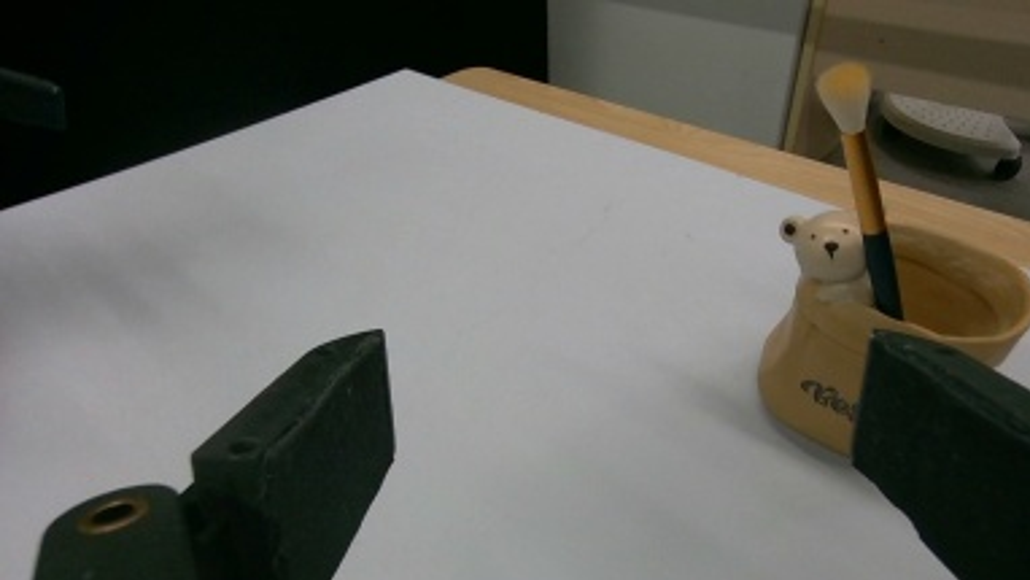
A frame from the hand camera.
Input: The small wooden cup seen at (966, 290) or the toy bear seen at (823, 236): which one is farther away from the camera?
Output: small wooden cup
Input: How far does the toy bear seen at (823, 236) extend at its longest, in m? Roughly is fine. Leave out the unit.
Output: 0.03
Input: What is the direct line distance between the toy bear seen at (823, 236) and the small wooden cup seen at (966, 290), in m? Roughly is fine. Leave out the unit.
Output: 0.08
